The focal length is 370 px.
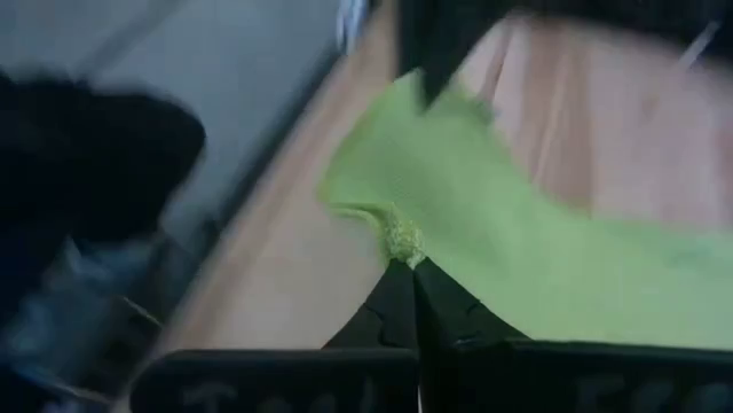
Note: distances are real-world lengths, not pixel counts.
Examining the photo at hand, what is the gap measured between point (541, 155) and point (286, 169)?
19.8 centimetres

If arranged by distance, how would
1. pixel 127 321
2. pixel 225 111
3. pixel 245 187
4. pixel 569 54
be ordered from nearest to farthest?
pixel 127 321 < pixel 245 187 < pixel 225 111 < pixel 569 54

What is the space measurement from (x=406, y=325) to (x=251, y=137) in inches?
10.28

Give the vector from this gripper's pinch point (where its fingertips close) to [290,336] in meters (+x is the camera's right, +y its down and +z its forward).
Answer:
(-0.056, 0.056, 0.108)

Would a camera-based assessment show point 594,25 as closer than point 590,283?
No

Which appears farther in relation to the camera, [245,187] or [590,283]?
[245,187]

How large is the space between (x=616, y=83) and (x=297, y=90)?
0.290m

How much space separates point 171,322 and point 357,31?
30.7 centimetres

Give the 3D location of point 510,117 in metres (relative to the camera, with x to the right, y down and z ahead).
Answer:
(0.119, -0.077, 0.313)

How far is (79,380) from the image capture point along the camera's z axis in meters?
0.167

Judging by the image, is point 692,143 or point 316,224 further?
point 692,143

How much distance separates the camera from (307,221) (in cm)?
25.8

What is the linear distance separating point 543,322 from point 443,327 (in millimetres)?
180

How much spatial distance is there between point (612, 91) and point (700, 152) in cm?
8.5

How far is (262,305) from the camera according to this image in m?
0.227

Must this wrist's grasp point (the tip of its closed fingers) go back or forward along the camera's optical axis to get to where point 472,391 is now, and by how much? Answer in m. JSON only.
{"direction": "back", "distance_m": 0.053}

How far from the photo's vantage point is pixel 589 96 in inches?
12.88

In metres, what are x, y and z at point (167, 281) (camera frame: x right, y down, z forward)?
(-0.117, 0.042, 0.216)

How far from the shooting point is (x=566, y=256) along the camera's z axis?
0.242m

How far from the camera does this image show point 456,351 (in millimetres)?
62

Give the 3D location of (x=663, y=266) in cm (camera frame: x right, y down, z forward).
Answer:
(19.3, 3.8, 24.1)

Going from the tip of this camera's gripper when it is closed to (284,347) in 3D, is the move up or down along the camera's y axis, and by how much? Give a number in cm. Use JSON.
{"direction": "down", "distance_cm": 6.1}

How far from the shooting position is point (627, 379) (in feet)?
0.116

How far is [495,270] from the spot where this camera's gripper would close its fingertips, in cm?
13.8

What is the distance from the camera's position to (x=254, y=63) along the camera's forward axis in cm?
34.5

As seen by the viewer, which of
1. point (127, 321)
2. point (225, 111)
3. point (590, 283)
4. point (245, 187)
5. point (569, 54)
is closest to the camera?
point (127, 321)

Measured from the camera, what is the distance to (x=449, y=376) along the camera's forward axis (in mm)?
66
